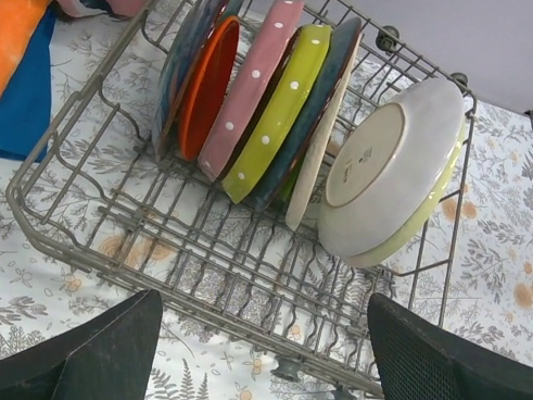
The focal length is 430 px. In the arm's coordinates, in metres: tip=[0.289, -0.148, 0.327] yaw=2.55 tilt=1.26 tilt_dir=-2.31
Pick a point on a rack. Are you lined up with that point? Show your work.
Rack: at (141, 222)
Spot straight below the gripper: (124, 366)
Error right in the picture ≈ -0.001 m
Error up in the picture ≈ 0.147 m
Picture right, in the arm's axes = (cos(yaw), sin(yaw)) = (cos(2.55), sin(2.55)) = (-0.830, 0.558)
Picture up, in the arm's axes = (-sin(yaw), cos(yaw)) = (-0.558, -0.830)
Move = error right * picture right + error up * picture up = -0.001 * (-0.830, 0.558) + 0.147 * (-0.558, -0.830) = (-0.081, -0.123) m
Target = tip + move = (0.289, -0.148) + (-0.081, -0.123) = (0.208, -0.271) m
Length of the move = sqrt((-0.081)^2 + (-0.123)^2) = 0.147 m
Lined up (within 0.02 m)? 0.147 >= 0.02, so no
